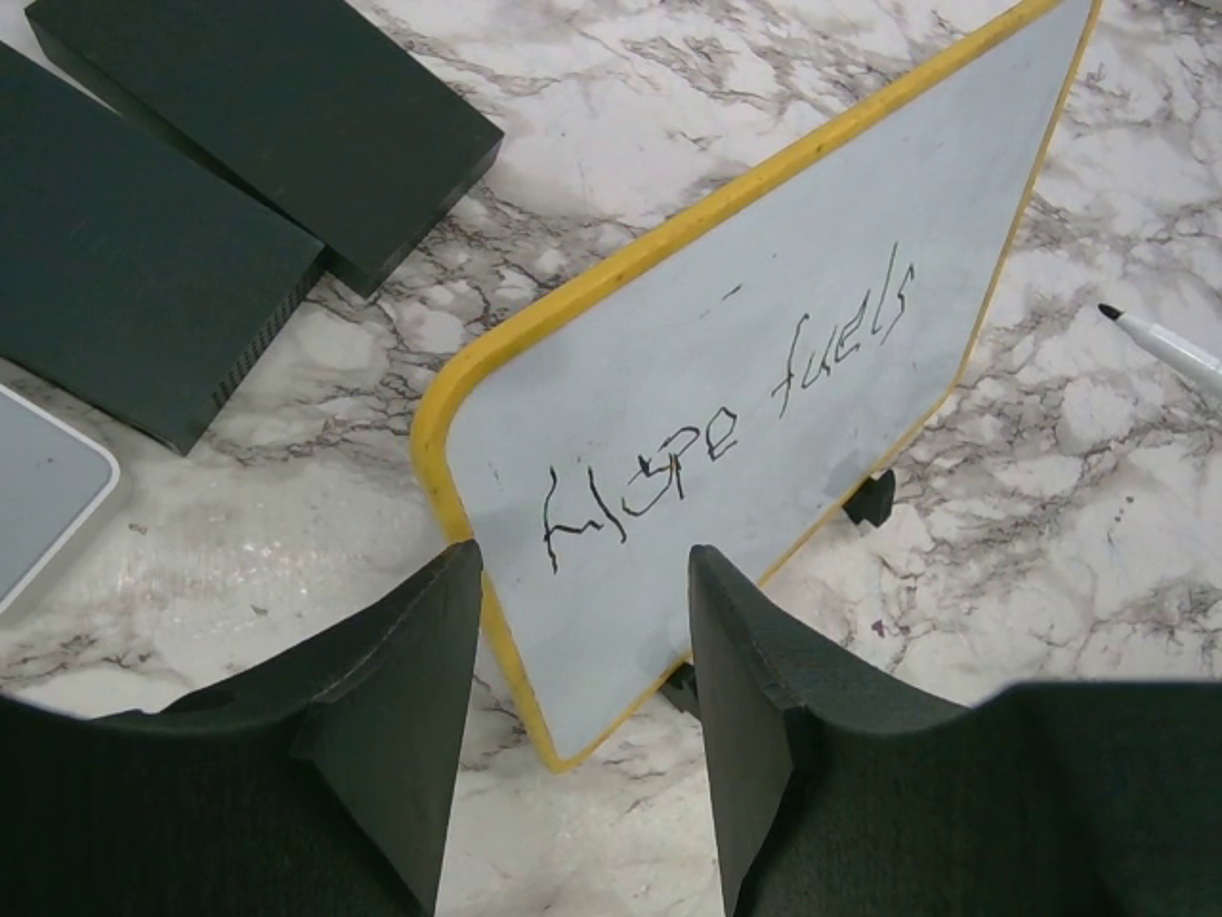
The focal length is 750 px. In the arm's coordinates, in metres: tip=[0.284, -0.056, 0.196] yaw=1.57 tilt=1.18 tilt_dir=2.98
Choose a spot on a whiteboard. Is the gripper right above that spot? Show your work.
Whiteboard: pixel (707, 392)
Going straight down, the gripper lands at: (523, 591)
Gap right in the picture ≈ 0.048 m
Gap up in the picture ≈ 0.055 m
Picture right, in the arm's axes = (cos(yaw), sin(yaw)) = (cos(1.57), sin(1.57)) = (0.001, 1.000)
Picture up, in the arm's axes = (-sin(yaw), cos(yaw)) = (-1.000, 0.001)
Move = gap right × picture right + gap up × picture up = 0.048 × (0.001, 1.000) + 0.055 × (-1.000, 0.001) = (-0.055, 0.048) m
New position = tip + move = (0.284, -0.056) + (-0.055, 0.048) = (0.229, -0.008) m
Distance to move = √((-0.055)² + 0.048²) = 0.073 m
Lined up (within 0.02 m)? 0.073 ≥ 0.02, so no
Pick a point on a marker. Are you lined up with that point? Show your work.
Marker: pixel (1186, 358)
Going straight down, the gripper lands at: (523, 591)
Gap right in the picture ≈ 0.184 m
Gap up in the picture ≈ 0.068 m
Picture right, in the arm's axes = (cos(yaw), sin(yaw)) = (cos(1.57), sin(1.57)) = (0.001, 1.000)
Picture up, in the arm's axes = (-sin(yaw), cos(yaw)) = (-1.000, 0.001)
Move = gap right × picture right + gap up × picture up = 0.184 × (0.001, 1.000) + 0.068 × (-1.000, 0.001) = (-0.068, 0.184) m
New position = tip + move = (0.284, -0.056) + (-0.068, 0.184) = (0.216, 0.128) m
Distance to move = √((-0.068)² + 0.184²) = 0.196 m
Lined up (within 0.02 m)? 0.196 ≥ 0.02, so no
